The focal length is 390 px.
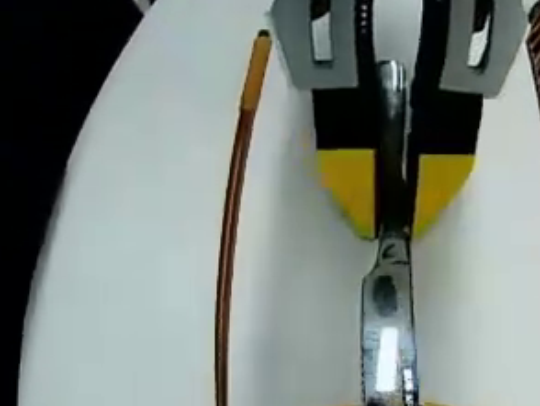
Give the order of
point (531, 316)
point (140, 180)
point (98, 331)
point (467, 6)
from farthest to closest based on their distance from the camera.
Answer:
1. point (140, 180)
2. point (98, 331)
3. point (531, 316)
4. point (467, 6)

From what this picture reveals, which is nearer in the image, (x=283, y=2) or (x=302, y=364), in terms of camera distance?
(x=283, y=2)

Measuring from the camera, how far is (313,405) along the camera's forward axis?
0.466 ft

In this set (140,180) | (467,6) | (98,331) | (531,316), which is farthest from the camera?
(140,180)

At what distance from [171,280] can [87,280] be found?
0.173ft

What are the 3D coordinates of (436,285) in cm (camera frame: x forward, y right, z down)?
(15.0, 6.9, 3.5)

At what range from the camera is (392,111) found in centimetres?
14.5

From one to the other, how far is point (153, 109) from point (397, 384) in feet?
0.63

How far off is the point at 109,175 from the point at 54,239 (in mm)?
50

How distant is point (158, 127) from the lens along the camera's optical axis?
214 millimetres

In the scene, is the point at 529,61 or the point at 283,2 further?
the point at 529,61

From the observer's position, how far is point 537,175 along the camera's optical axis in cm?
16.0

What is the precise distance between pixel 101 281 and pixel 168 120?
94 mm

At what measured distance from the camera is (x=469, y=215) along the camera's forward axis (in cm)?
15.9

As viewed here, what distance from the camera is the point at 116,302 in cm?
17.7

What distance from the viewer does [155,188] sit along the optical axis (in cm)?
19.8

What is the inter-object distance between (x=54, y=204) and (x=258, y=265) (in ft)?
0.46

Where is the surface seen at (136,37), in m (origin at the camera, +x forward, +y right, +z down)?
(0.257, -0.105, -0.119)

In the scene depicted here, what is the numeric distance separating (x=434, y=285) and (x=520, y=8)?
0.12 meters

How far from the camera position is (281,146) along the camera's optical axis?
19.2 cm

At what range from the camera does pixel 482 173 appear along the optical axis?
6.53 inches

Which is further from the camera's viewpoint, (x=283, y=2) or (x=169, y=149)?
(x=169, y=149)

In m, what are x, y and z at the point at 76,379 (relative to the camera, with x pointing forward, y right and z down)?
(0.167, -0.106, 0.083)
